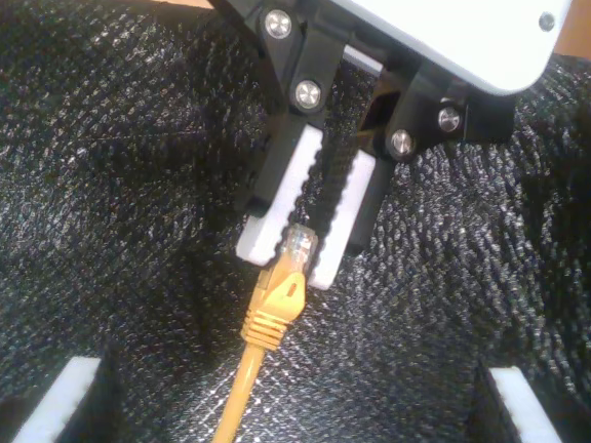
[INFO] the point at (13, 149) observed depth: 45 cm
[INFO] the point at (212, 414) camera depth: 44 cm
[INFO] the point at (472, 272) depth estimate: 48 cm
